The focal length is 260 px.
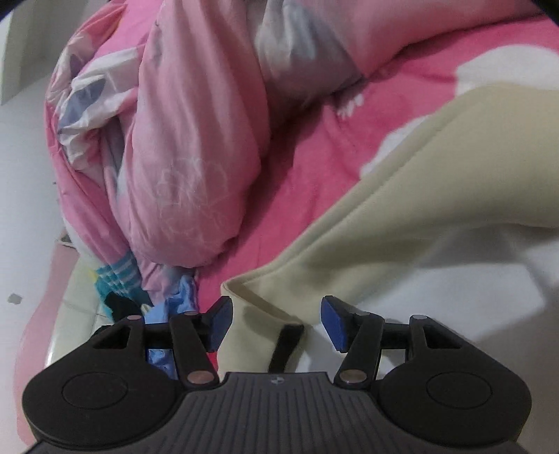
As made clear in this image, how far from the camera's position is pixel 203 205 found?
11.87 inches

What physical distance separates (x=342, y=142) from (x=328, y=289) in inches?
5.49

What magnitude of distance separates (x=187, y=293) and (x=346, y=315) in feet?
1.260

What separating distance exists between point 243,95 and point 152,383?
259 millimetres

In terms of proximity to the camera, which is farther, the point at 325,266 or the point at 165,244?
the point at 165,244

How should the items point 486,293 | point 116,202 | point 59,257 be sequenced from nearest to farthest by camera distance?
point 486,293
point 116,202
point 59,257

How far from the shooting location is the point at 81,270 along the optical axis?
95.9 cm

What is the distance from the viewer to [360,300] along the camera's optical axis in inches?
5.35

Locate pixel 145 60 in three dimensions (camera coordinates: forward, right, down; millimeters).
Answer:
(234, -164, -218)

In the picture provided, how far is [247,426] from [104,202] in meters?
0.545

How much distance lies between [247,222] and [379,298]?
0.244 m

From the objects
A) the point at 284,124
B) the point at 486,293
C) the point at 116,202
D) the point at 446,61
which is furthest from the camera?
the point at 116,202

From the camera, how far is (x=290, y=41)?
0.194 metres

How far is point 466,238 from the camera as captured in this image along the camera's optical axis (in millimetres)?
103

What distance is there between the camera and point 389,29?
0.152 metres

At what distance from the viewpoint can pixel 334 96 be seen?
0.820 ft

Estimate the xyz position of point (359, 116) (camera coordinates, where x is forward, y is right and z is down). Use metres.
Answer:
(0.207, 0.071, -0.109)

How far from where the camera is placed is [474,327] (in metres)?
0.089

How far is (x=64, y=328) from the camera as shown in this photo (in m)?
0.787

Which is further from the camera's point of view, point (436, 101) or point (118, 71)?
point (118, 71)

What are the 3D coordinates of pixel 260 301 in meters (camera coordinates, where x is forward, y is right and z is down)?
(0.164, -0.012, 0.041)

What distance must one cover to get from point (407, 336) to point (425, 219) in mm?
45

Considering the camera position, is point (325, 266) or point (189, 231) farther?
point (189, 231)
